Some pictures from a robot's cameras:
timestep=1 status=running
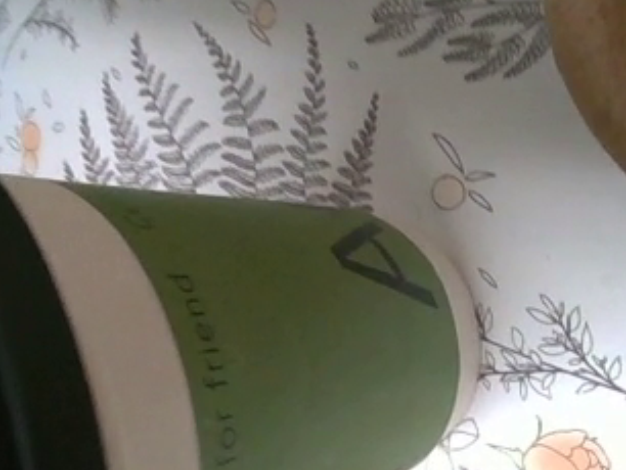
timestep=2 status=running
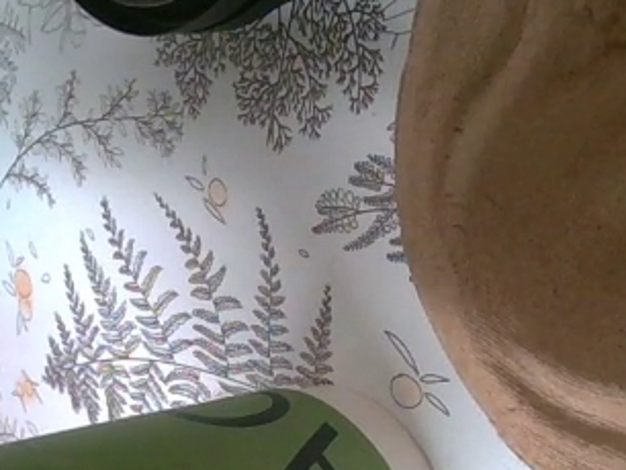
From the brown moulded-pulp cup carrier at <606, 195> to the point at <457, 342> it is 0.032 m.
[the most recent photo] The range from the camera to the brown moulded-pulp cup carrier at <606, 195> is 0.118 m.
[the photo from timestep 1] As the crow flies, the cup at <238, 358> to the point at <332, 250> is 0.041 m.
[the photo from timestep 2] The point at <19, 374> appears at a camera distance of 0.314 m.
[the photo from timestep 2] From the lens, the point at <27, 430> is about 0.316 m away.
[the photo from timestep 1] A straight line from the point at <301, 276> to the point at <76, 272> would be 0.044 m long.
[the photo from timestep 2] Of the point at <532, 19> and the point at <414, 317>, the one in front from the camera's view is the point at <532, 19>.
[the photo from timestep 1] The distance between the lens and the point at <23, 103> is 0.302 m.
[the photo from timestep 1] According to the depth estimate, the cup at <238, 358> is 0.113 m from the camera.
